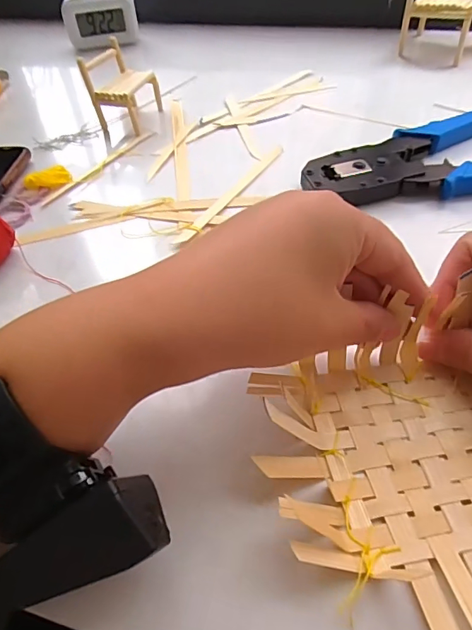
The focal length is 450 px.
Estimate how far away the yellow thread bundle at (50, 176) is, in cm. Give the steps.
Endpoints: (23, 186), (70, 173)
Actual size ≈ 4.0 cm
Size in pixels = sqrt((70 - 23)^2 + (186 - 173)^2) = 49 px
Depth = focal length * actual size / size in pixels = 450 * 4.0 / 49 = 36.7 cm
